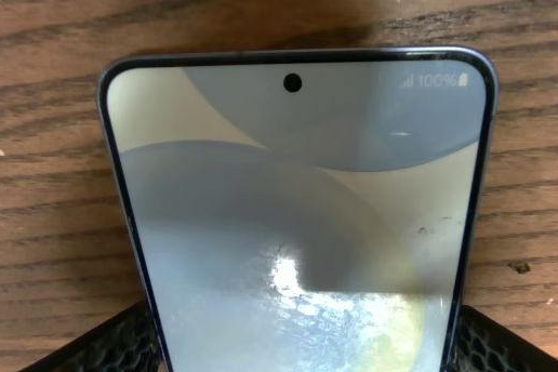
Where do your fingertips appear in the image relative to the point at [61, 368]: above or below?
above
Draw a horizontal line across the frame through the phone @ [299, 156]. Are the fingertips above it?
no
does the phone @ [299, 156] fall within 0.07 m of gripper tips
yes
